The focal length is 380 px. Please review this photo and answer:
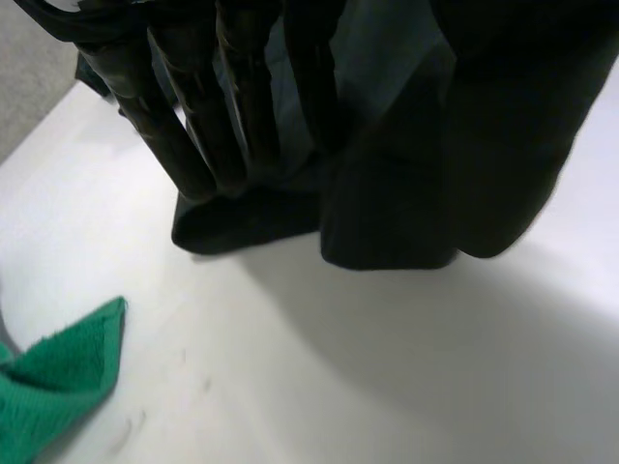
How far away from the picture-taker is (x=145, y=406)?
186 mm

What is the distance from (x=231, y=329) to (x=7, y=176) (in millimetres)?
519

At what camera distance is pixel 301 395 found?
0.152 metres

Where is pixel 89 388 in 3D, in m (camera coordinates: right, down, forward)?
(-0.119, 0.083, 0.203)

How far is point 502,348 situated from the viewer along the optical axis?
5.00 inches

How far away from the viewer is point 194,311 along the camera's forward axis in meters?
0.204

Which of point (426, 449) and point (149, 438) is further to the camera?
point (149, 438)

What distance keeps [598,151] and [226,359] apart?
178 mm

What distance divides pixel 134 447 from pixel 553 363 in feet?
0.590

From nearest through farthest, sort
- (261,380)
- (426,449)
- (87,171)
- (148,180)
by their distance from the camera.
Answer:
(426,449)
(261,380)
(148,180)
(87,171)

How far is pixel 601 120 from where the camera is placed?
15.0 cm

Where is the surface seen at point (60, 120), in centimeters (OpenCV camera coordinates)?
(-35.0, -16.1, 52.7)

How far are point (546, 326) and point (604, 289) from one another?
0.022 meters

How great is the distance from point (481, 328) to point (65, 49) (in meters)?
0.683

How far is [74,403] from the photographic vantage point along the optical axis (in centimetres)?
18.9

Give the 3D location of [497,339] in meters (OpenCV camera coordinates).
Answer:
(0.064, 0.036, 0.129)

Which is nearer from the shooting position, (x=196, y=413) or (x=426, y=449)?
(x=426, y=449)

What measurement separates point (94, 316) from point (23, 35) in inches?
20.72

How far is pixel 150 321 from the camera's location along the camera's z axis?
217mm

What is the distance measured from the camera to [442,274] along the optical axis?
5.85 inches

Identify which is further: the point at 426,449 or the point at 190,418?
the point at 190,418

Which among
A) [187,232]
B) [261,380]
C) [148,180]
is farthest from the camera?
[148,180]

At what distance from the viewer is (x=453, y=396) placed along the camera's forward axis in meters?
0.126
